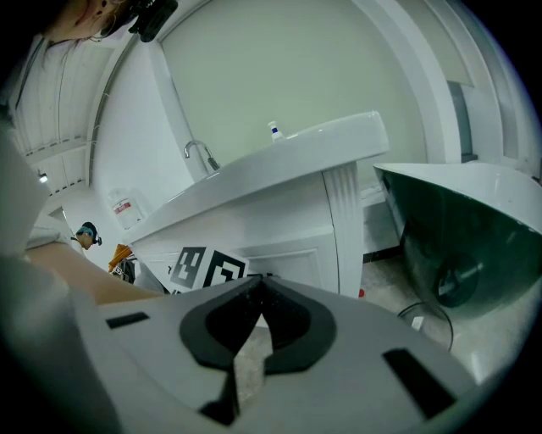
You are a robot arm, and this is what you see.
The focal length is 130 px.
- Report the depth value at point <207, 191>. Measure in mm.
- Somewhere near 174 mm.
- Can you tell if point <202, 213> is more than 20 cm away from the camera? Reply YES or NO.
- YES
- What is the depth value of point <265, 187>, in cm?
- Approximately 15.1 cm.
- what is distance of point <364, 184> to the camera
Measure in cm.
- That's 65.0 cm.
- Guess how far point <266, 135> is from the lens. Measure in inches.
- Close to 26.4 in.
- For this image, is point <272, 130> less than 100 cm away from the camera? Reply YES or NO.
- YES
